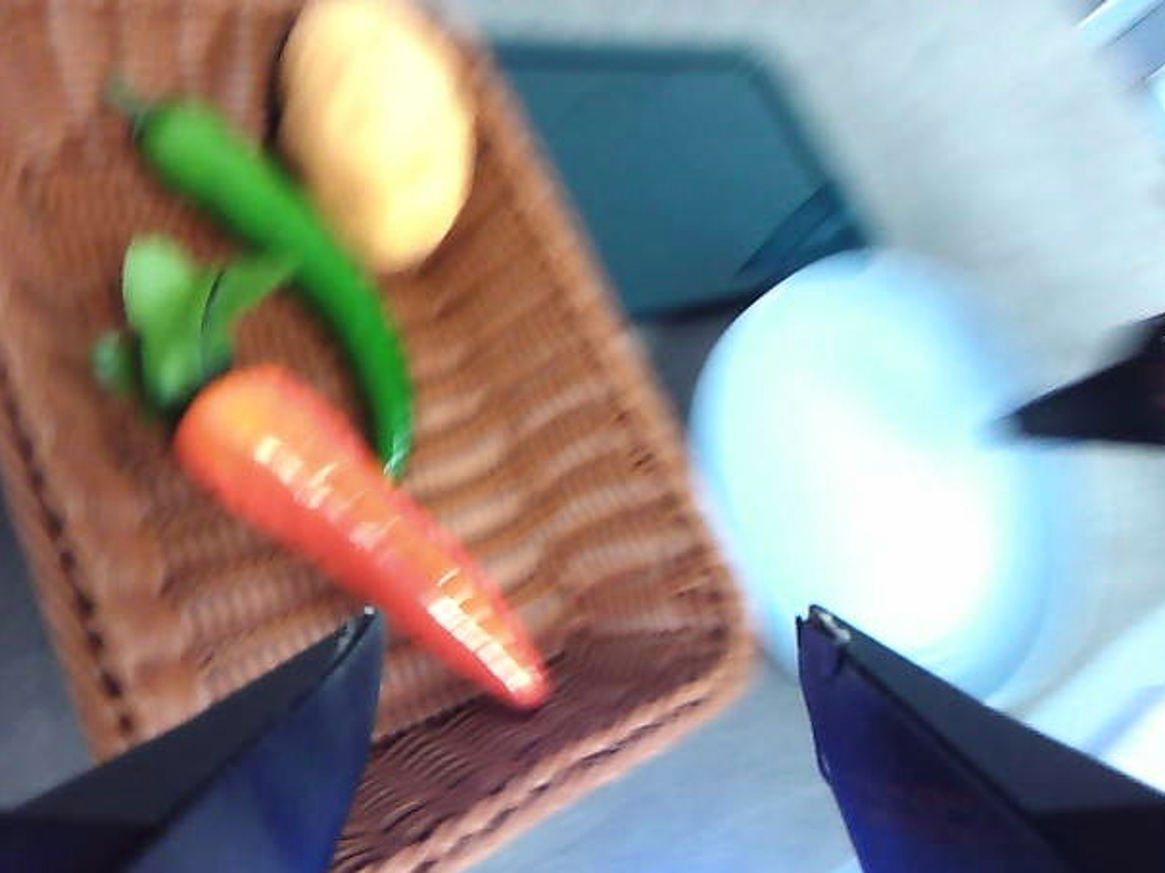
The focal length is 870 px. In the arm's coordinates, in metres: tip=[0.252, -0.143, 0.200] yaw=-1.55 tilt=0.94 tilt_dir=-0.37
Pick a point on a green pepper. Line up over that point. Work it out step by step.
Green pepper: at (283, 238)
Where the gripper would land: (328, 807)
Offset right in the picture ≈ -0.047 m
Offset up in the picture ≈ 0.172 m
Picture right, in the arm's axes = (cos(yaw), sin(yaw)) = (cos(-1.55), sin(-1.55)) = (0.021, -1.000)
Picture up, in the arm's axes = (-sin(yaw), cos(yaw)) = (1.000, 0.021)
Move = offset right × picture right + offset up × picture up = -0.047 × (0.021, -1.000) + 0.172 × (1.000, 0.021) = (0.171, 0.051) m
Goal = tip + move = (0.252, -0.143) + (0.171, 0.051) = (0.423, -0.092) m
Length of the move = √(0.171² + 0.051²) = 0.178 m
Lined up to begin with (within 0.02 m)? 0.178 ≥ 0.02, so no
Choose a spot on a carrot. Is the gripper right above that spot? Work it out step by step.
Carrot: at (352, 528)
Where the gripper would land: (328, 807)
Offset right in the picture ≈ -0.012 m (measured in the arm's xy plane; from this camera angle, the point appears right of the landing spot)
Offset up in the picture ≈ 0.072 m
Picture right, in the arm's axes = (cos(yaw), sin(yaw)) = (cos(-1.55), sin(-1.55)) = (0.021, -1.000)
Picture up, in the arm's axes = (-sin(yaw), cos(yaw)) = (1.000, 0.021)
Move = offset right × picture right + offset up × picture up = -0.012 × (0.021, -1.000) + 0.072 × (1.000, 0.021) = (0.072, 0.014) m
Goal = tip + move = (0.252, -0.143) + (0.072, 0.014) = (0.324, -0.129) m
Length of the move = √(0.072² + 0.014²) = 0.073 m
Lined up (within 0.02 m)? 0.073 ≥ 0.02, so no
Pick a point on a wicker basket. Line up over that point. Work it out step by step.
Wicker basket: at (599, 499)
Where the gripper would land: (328, 807)
Offset right in the picture ≈ 0.077 m
Offset up in the picture ≈ 0.106 m
Picture right, in the arm's axes = (cos(yaw), sin(yaw)) = (cos(-1.55), sin(-1.55)) = (0.021, -1.000)
Picture up, in the arm's axes = (-sin(yaw), cos(yaw)) = (1.000, 0.021)
Move = offset right × picture right + offset up × picture up = 0.077 × (0.021, -1.000) + 0.106 × (1.000, 0.021) = (0.108, -0.075) m
Goal = tip + move = (0.252, -0.143) + (0.108, -0.075) = (0.360, -0.218) m
Length of the move = √(0.108² + (-0.075)²) = 0.131 m
Lined up to begin with (within 0.02 m)? 0.131 ≥ 0.02, so no
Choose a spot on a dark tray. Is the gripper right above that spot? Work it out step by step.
Dark tray: at (666, 183)
Where the gripper would land: (328, 807)
Offset right in the picture ≈ 0.127 m
Offset up in the picture ≈ 0.305 m
Picture right, in the arm's axes = (cos(yaw), sin(yaw)) = (cos(-1.55), sin(-1.55)) = (0.021, -1.000)
Picture up, in the arm's axes = (-sin(yaw), cos(yaw)) = (1.000, 0.021)
Move = offset right × picture right + offset up × picture up = 0.127 × (0.021, -1.000) + 0.305 × (1.000, 0.021) = (0.308, -0.121) m
Goal = tip + move = (0.252, -0.143) + (0.308, -0.121) = (0.560, -0.264) m
Length of the move = √(0.308² + (-0.121)²) = 0.331 m
Lined up (within 0.02 m)? 0.331 ≥ 0.02, so no
